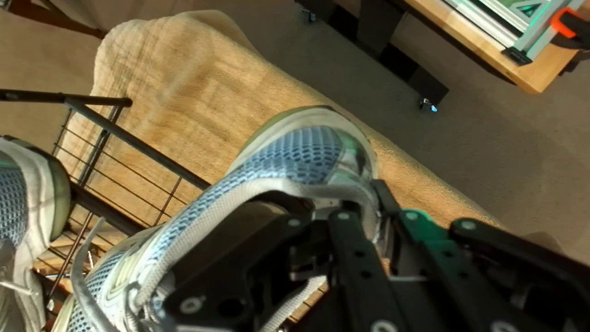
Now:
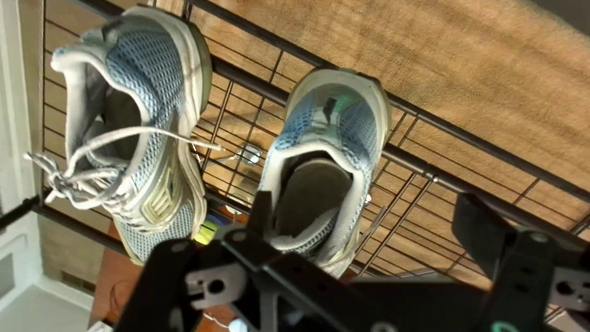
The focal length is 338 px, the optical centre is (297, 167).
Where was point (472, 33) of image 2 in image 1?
hidden
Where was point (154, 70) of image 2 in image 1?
out of view
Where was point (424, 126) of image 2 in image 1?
hidden
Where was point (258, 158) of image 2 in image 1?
hidden
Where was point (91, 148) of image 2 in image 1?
out of view
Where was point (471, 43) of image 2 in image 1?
hidden
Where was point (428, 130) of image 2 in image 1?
hidden
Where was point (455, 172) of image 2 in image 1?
hidden
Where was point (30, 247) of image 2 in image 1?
out of view
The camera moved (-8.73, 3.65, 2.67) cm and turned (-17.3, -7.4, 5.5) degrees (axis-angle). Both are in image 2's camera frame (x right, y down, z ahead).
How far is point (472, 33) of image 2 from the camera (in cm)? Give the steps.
Match in image 1: hidden, so can't triangulate
Depth by eye: about 52.0 cm
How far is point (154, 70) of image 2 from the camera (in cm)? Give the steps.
Match in image 1: out of view, so can't triangulate
Depth by eye: about 23.6 cm
